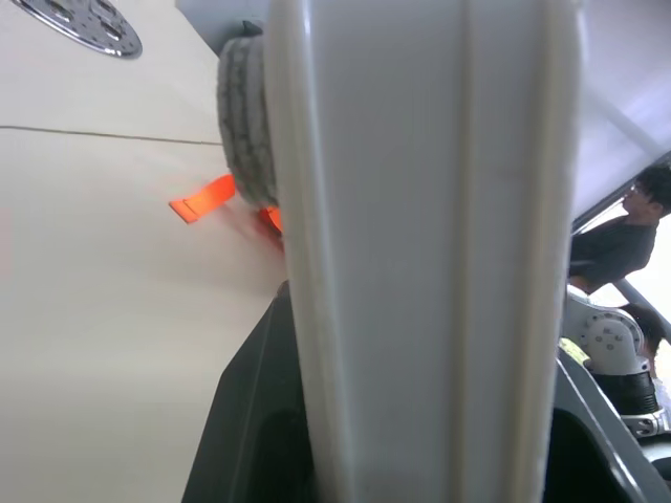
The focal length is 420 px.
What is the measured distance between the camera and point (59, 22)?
0.36 m

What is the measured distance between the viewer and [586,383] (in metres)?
0.07

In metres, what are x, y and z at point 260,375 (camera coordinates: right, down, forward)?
(-0.012, 0.019, 0.064)

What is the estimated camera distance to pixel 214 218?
0.36 metres

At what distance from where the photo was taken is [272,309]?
0.253 ft

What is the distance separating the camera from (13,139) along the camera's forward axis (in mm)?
260

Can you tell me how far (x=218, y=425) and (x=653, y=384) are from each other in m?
0.46

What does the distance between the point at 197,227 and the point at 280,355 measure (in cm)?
29.1

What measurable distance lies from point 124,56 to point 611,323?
0.54 m

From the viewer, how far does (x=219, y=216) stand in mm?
365

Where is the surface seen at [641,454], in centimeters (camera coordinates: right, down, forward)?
(4.5, 3.0, 6.1)

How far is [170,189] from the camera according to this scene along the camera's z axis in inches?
13.38

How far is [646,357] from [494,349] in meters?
0.44

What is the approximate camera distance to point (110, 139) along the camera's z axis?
32.4 cm

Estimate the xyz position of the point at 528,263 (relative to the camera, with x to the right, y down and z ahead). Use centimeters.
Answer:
(2.6, 0.1, 5.5)

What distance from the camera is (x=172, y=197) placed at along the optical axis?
33.6cm

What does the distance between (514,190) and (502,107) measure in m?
0.01

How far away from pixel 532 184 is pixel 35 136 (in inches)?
12.75
